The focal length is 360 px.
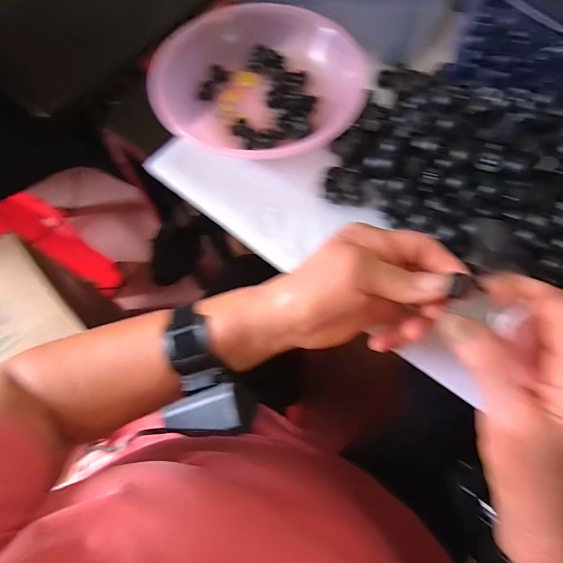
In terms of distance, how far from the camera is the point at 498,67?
0.301 m

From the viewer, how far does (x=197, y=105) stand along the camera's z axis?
365 mm

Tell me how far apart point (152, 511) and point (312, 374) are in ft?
2.126

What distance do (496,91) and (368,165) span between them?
0.115 meters

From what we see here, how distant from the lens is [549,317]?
196 millimetres

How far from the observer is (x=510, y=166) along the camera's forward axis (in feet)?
0.906

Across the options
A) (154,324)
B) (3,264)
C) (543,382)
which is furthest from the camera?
(3,264)

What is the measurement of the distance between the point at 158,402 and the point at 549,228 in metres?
0.321

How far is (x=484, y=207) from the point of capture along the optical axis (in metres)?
0.292

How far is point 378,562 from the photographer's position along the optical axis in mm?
269

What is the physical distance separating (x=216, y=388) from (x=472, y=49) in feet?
1.126

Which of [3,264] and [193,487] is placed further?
[3,264]

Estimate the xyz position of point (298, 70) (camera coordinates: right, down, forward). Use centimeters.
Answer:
(1.7, -21.6, 37.1)

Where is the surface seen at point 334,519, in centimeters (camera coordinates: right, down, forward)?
(4.2, 18.8, 28.9)

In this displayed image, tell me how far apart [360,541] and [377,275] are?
210 mm

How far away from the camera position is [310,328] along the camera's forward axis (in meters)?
0.247

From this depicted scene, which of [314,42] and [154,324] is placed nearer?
[154,324]

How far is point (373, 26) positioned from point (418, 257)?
1.007 feet

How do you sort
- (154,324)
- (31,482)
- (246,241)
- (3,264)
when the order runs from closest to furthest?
(31,482), (154,324), (246,241), (3,264)

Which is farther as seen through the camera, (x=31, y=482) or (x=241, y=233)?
(x=241, y=233)

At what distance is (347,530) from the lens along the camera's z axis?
28.3 cm

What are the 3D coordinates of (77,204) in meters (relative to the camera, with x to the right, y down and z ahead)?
(-0.479, -0.181, 0.855)

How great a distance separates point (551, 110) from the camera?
26.7cm
